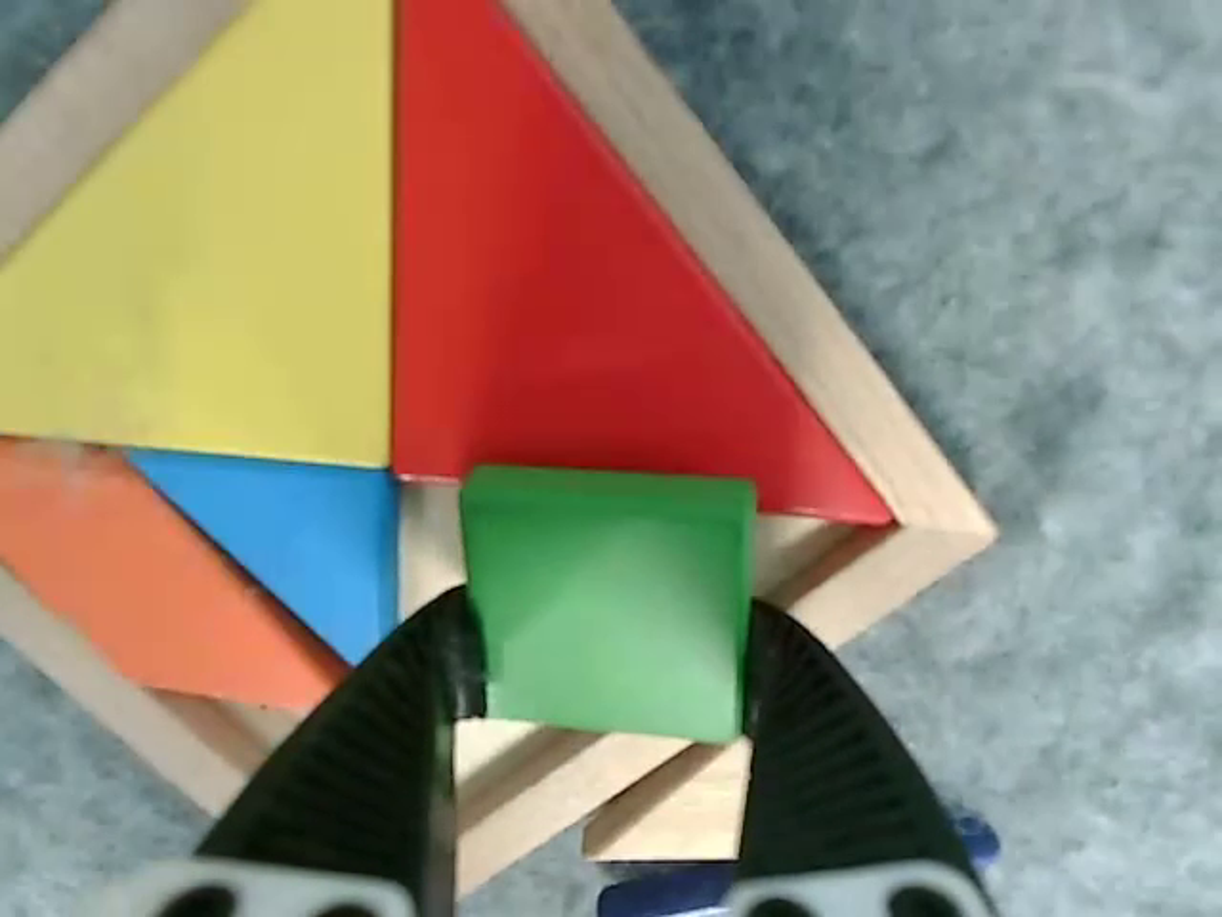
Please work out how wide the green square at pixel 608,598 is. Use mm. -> 36 mm
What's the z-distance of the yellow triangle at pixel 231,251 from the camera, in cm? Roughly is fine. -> 10 cm
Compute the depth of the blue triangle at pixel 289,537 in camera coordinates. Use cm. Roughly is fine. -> 12 cm
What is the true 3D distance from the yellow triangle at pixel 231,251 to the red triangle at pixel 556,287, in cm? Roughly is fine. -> 4 cm
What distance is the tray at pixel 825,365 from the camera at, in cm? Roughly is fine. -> 11 cm
